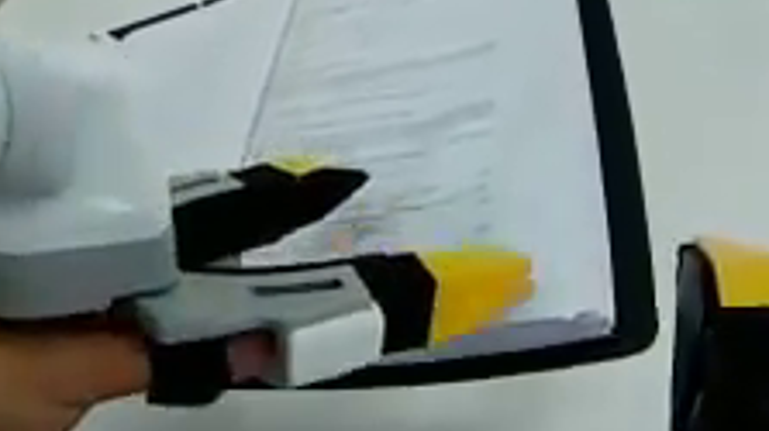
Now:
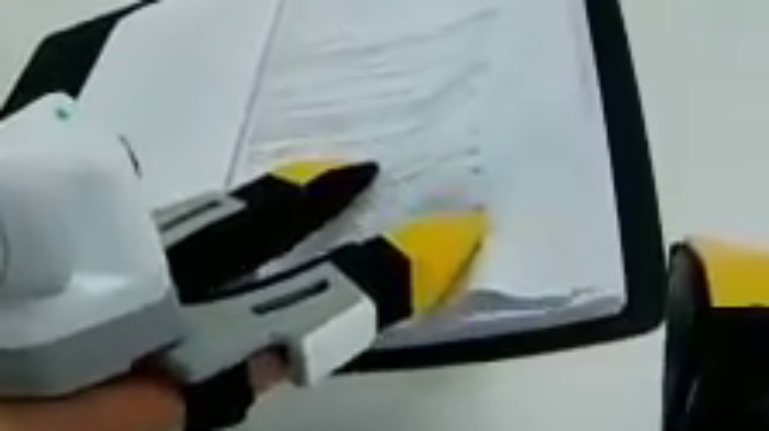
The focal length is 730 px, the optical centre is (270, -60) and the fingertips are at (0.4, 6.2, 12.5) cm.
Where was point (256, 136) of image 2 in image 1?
[260, 152]
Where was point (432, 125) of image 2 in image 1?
[434, 150]
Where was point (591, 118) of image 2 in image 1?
[586, 147]
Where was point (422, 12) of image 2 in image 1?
[426, 39]
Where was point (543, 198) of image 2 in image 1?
[539, 222]
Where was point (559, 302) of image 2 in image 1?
[557, 323]
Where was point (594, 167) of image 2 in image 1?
[588, 194]
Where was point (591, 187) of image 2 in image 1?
[585, 214]
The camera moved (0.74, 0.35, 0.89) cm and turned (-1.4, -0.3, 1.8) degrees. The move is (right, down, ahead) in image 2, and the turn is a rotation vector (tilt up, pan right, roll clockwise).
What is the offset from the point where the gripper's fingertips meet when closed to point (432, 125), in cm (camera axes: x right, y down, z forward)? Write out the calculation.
Same point in image 1: (434, 150)
Lens distortion: too large to triangulate
Estimated depth ≈ 31.0 cm
Right of the camera ≈ 7.2 cm
Down from the camera ≈ 8.2 cm
Offset = (right, down, depth) − fingertips = (7.2, 8.2, 31.0) − (0.4, 6.2, 12.5) = (6.8, 2.0, 18.5) cm
Is that point where the fingertips would close? no
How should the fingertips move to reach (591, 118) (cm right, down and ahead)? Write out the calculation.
Same point in image 1: (586, 147)
Lens distortion: too large to triangulate
Estimated depth ≈ 26.4 cm
Right of the camera ≈ 12.8 cm
Down from the camera ≈ 7.1 cm
Offset = (right, down, depth) − fingertips = (12.8, 7.1, 26.4) − (0.4, 6.2, 12.5) = (12.4, 0.9, 13.9) cm
Is that point where the fingertips would close? no
